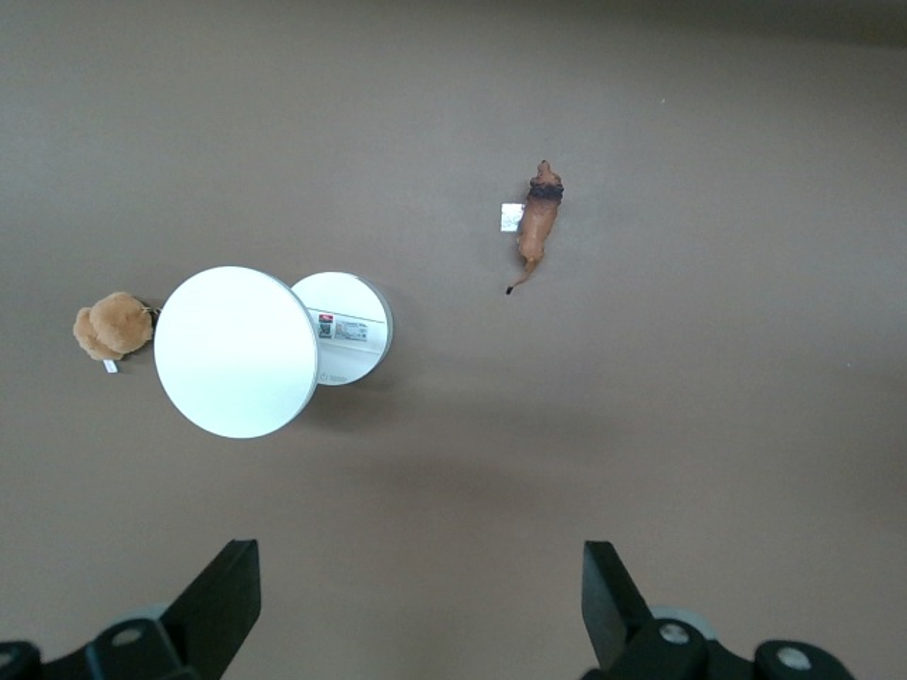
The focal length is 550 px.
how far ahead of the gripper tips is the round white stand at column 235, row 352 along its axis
Approximately 20.7cm.
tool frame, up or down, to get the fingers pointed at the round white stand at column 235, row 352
Up.
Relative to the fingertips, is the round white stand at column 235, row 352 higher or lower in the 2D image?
Higher.
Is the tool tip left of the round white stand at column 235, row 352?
No.
